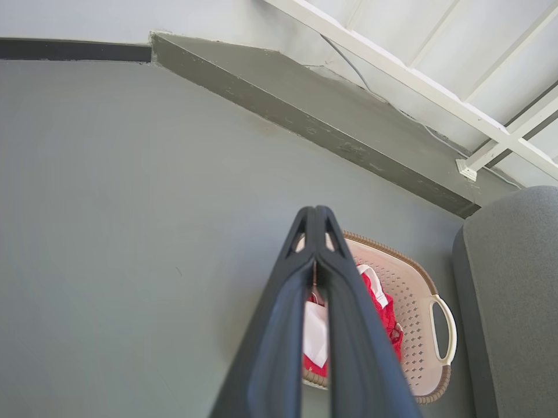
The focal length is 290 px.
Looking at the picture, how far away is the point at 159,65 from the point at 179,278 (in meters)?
0.558

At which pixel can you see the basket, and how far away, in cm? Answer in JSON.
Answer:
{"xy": [412, 291], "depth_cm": 49.7}

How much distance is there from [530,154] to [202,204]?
0.979m

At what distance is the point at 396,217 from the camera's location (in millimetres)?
760

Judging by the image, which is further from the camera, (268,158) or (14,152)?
(268,158)

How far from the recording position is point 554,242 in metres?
0.462

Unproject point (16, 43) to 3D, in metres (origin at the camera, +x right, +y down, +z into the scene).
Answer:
(-0.522, -0.329, 0.565)

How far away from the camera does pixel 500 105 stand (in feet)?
2.700

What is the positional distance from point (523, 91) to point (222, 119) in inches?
35.71

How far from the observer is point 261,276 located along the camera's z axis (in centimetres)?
52.9

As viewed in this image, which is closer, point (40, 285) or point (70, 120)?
point (40, 285)

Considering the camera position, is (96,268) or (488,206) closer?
(96,268)

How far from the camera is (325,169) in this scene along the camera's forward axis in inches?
29.78

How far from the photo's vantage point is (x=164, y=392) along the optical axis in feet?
1.290

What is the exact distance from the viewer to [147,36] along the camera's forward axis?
0.677m

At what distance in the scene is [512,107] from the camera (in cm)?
82.1

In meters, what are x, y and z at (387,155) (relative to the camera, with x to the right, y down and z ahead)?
(0.312, -0.155, 0.784)

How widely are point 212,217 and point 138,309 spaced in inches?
7.80
